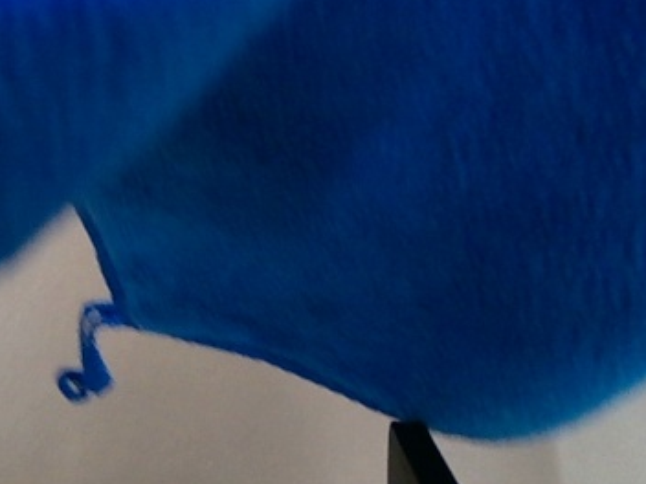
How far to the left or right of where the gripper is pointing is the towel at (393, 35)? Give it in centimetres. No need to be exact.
right 4
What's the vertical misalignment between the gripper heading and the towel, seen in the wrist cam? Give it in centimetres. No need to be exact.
up 9
